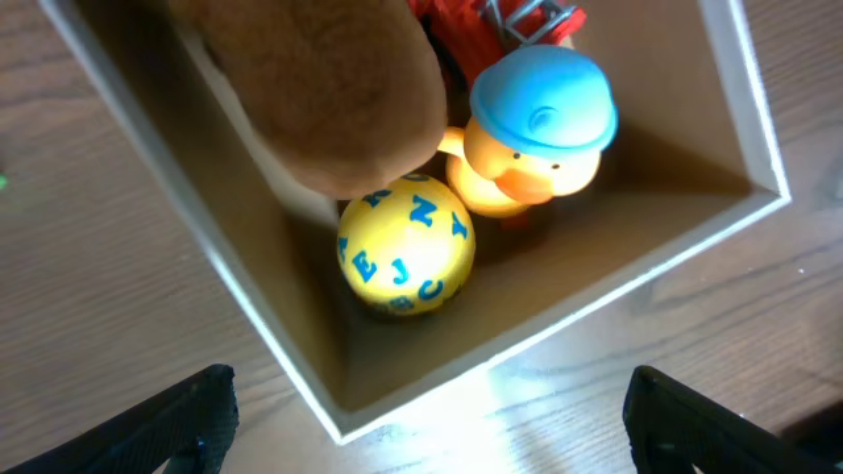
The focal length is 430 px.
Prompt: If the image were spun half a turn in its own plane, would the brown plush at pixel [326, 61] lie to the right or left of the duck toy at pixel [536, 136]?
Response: Right.

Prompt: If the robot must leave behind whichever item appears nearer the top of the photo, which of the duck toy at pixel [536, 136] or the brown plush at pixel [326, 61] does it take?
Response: The duck toy.

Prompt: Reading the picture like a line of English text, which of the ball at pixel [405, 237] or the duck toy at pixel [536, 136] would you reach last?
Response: The duck toy.

